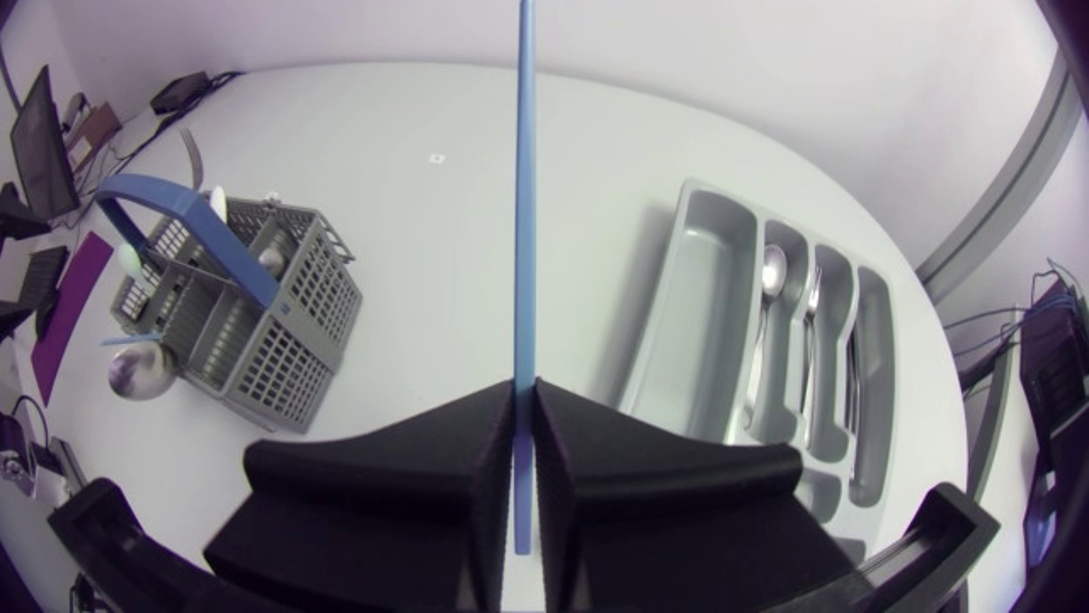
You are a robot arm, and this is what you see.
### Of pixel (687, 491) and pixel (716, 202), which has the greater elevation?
pixel (687, 491)

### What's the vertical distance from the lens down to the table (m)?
0.301

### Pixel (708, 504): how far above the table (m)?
0.254

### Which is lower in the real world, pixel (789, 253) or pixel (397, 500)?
pixel (789, 253)

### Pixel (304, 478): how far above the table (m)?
0.257

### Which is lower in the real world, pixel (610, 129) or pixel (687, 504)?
pixel (610, 129)

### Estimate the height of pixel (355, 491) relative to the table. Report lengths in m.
0.256

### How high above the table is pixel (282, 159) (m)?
0.000

